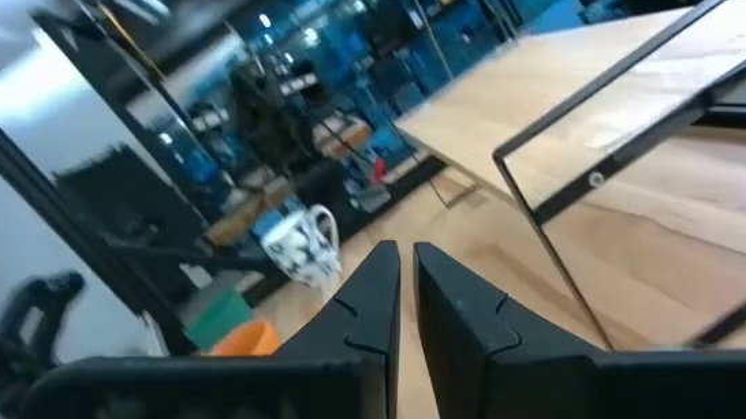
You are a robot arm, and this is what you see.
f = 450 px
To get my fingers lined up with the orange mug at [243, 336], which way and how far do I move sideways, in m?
0.143 metres left

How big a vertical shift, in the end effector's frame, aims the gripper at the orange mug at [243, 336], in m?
0.248 metres down

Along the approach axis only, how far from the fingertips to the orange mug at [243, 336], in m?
around 0.270 metres

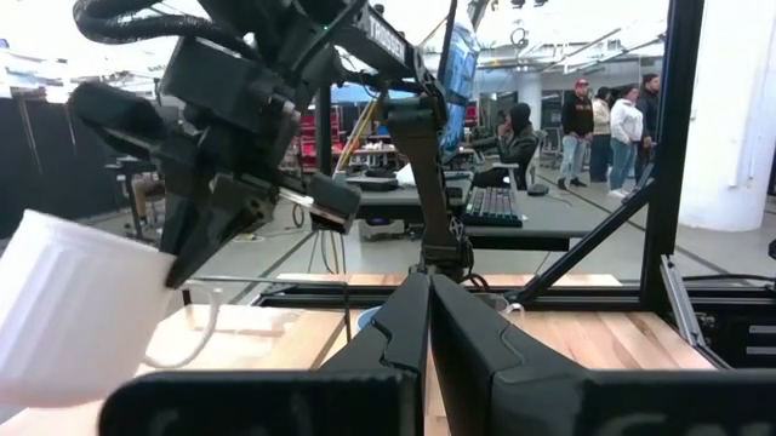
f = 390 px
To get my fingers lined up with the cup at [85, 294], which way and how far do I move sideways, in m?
0.171 metres left

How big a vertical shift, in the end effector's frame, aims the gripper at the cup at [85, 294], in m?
0.050 metres down

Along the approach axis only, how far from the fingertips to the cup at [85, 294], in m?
around 0.081 metres

